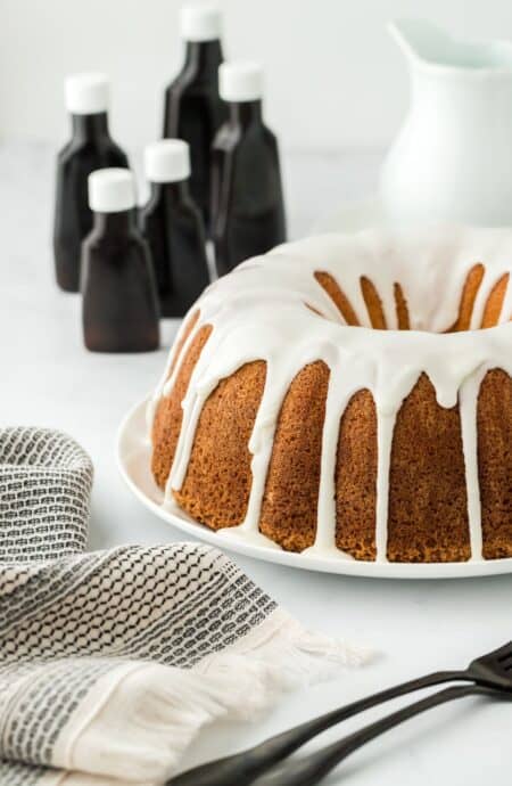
[request] How far apart, point to point, are the dark brown glass bottle located at (197, 97) and the icing drip located at (472, 457)? Answer in meters. Digits only.
[reply] 0.45
[request] What's the z-distance of the small amber bottle located at (79, 170) from the camera? Answer in meters. Digits only.
[reply] 1.34
[request] Could you tell me how far apart the pitcher spout located at (421, 40) and the spot at pixel (63, 59) really are? Answer in meters. Digits only.
[reply] 0.42
[request] Tell me how far into the scene the pitcher spout located at (421, 40) sits, measured from the camera. Answer in meters. Digits only.
[reply] 1.29
[request] What distance separates the white bottle cap located at (112, 190) from the camera? Answer in meters. Digits only.
[reply] 1.24
[request] Depth to the spot at pixel (189, 258), please. Answer in meters. Digits only.
[reply] 1.30
[request] depth of the spot at pixel (63, 59)
Answer in meters. Digits only.
[reply] 1.65
